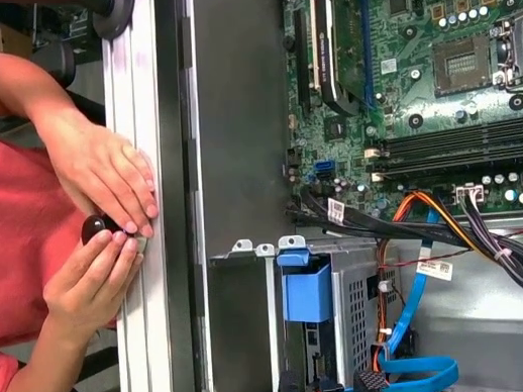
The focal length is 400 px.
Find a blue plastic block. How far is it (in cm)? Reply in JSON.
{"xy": [306, 290], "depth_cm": 22.2}
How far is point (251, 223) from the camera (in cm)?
31.5
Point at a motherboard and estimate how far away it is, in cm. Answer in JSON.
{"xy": [444, 92], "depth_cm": 32.0}
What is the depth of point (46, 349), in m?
0.546
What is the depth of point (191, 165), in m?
0.246
